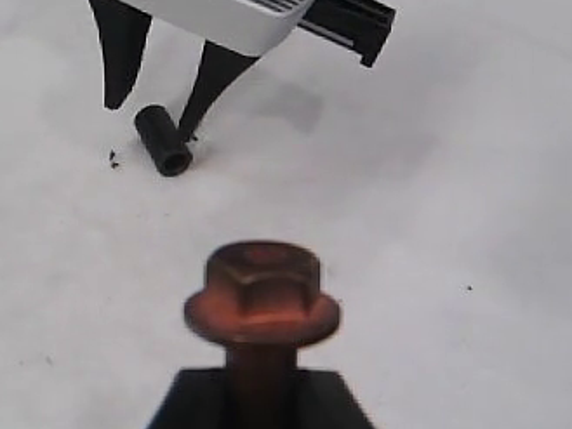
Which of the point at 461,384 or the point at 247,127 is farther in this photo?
the point at 247,127

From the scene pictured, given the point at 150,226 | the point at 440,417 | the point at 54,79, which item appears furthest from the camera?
the point at 54,79

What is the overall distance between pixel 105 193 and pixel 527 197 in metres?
0.197

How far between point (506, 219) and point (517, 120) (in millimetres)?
68

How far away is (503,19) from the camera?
49.6cm

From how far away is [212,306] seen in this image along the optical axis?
10.3cm

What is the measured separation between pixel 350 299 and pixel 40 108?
18.9 centimetres

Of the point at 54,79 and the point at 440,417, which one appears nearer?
the point at 440,417

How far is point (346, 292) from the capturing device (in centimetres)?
36.5

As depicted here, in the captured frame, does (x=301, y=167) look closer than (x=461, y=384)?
No

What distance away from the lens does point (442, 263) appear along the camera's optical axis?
37.9 cm

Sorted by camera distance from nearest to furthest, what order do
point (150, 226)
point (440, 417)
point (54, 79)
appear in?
point (440, 417)
point (150, 226)
point (54, 79)

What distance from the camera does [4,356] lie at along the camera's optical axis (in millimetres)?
337

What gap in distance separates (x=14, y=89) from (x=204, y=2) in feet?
0.720

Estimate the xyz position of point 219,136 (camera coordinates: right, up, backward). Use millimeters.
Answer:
(-33, 39, -423)

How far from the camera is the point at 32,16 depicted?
48.1 centimetres

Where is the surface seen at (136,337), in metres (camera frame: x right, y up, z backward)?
(-0.060, -0.050, -0.345)

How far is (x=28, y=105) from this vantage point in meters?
0.434

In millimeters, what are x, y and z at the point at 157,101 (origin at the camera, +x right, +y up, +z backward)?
(-66, 58, -438)

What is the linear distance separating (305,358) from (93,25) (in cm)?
24.2

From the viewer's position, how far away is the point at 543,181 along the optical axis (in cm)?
41.4

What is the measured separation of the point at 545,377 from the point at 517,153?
0.125 metres

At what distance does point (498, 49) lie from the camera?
47.8 cm
